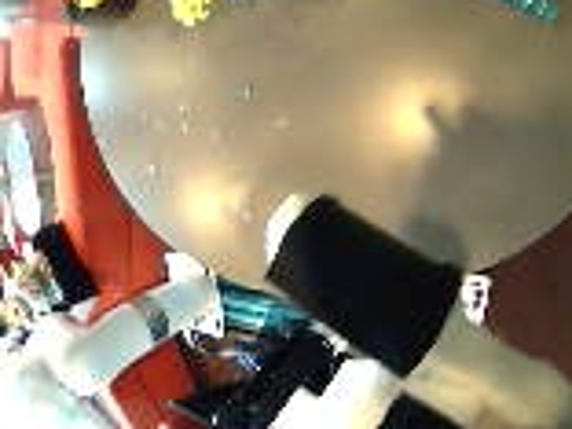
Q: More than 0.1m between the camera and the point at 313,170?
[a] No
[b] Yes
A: [b]
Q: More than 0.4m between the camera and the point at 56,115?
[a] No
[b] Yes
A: [b]
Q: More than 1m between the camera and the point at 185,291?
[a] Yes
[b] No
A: [b]
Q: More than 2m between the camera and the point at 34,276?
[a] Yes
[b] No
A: [b]
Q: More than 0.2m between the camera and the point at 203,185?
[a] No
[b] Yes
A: [b]
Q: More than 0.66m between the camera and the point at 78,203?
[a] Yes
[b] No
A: [a]
